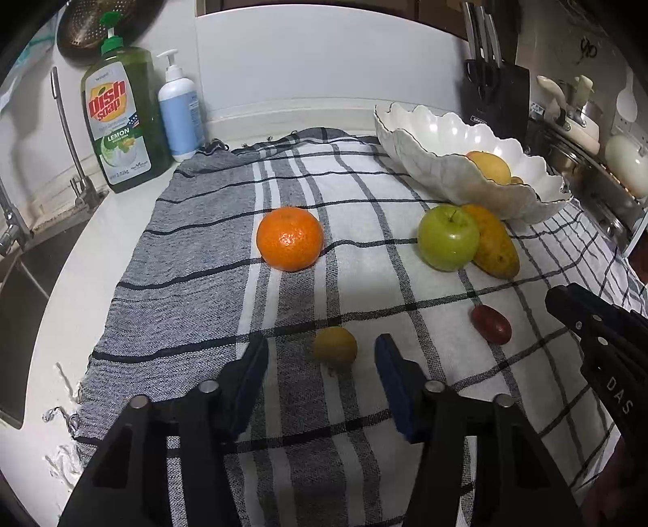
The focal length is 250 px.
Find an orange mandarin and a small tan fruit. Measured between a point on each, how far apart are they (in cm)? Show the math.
Orange mandarin: at (290, 238), depth ≈ 15.3 cm
Small tan fruit: at (335, 349), depth ≈ 11.8 cm
Gap across the image ≈ 6.4 cm
Depth gap = 15.3 − 11.8 = 3.5 cm
Straight-line distance = √(gap across the image² + depth gap²) = √(6.4² + 3.5²) = 7.3 cm
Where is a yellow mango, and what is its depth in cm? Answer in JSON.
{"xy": [496, 247], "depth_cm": 15.9}
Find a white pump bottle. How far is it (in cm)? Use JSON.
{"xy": [181, 113], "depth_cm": 25.8}
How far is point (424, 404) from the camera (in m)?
0.065
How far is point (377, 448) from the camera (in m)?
0.099
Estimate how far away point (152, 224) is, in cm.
20.0
